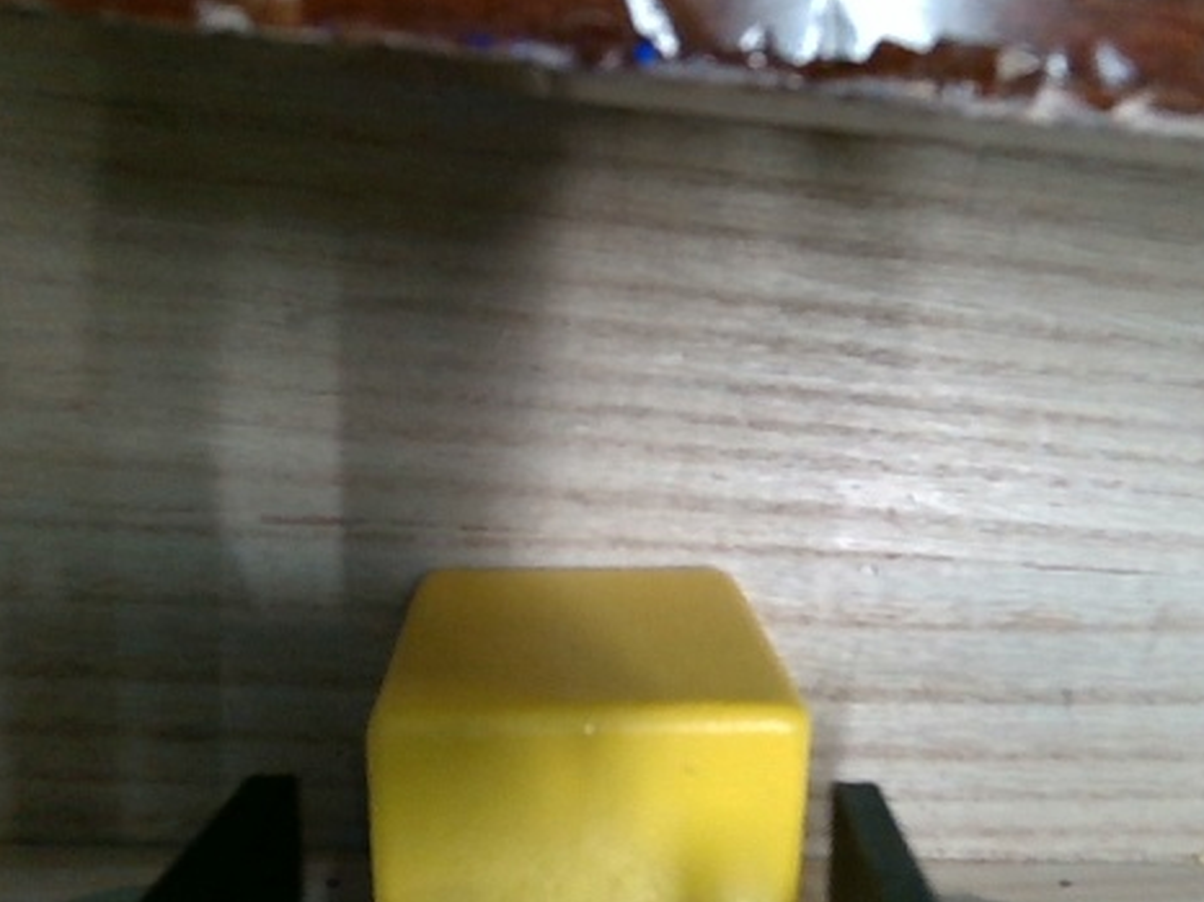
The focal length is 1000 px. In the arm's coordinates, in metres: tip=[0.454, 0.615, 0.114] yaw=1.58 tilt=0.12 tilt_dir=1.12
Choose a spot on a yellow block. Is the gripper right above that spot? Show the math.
Yellow block: pixel (587, 810)
Spot straight below the gripper: (573, 815)
Offset right in the picture: about 0.000 m
Offset up in the picture: about 0.026 m
Picture right, in the arm's axes = (cos(yaw), sin(yaw)) = (cos(1.58), sin(1.58)) = (-0.009, 1.000)
Picture up, in the arm's axes = (-sin(yaw), cos(yaw)) = (-1.000, -0.009)
Move = offset right * picture right + offset up * picture up = 0.000 * (-0.009, 1.000) + 0.026 * (-1.000, -0.009) = (-0.026, 0.000) m
Target = tip + move = (0.454, 0.615) + (-0.026, 0.000) = (0.428, 0.615) m
Length of the move = sqrt((-0.026)^2 + 0.000^2) = 0.026 m
Lined up (within 0.02 m)? 0.026 >= 0.02, so no
